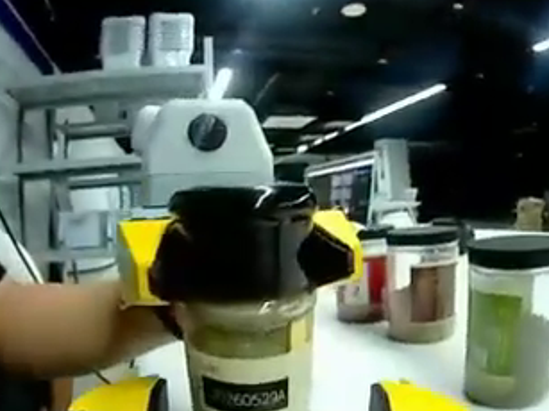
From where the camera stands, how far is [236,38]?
11.504 feet

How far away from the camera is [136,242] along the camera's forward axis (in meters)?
0.11

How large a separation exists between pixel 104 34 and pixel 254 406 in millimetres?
2658

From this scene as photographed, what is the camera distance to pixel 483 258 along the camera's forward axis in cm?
23.1

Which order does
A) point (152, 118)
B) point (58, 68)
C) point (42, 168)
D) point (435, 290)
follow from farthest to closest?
1. point (58, 68)
2. point (42, 168)
3. point (435, 290)
4. point (152, 118)

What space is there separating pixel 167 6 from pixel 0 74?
1539 mm

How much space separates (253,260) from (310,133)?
570.7 cm

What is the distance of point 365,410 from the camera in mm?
251

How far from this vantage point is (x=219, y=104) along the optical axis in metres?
0.22

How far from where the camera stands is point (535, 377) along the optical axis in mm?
202

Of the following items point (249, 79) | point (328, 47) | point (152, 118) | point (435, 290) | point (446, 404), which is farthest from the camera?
point (249, 79)

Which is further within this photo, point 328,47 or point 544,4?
point 328,47

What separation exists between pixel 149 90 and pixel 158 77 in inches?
9.88

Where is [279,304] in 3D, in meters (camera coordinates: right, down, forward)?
(0.001, 0.023, 0.087)

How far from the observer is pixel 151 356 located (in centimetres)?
38.0

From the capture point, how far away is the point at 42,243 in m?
2.51

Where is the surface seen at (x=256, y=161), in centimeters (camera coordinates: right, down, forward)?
(-1.0, -2.6, 22.0)

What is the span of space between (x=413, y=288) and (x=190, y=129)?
0.923 feet

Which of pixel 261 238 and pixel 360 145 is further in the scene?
pixel 360 145

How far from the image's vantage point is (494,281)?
0.734 feet

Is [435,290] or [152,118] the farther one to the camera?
[435,290]

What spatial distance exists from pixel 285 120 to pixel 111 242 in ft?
12.52

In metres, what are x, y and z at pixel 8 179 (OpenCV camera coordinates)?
(-1.765, -0.175, 2.056)
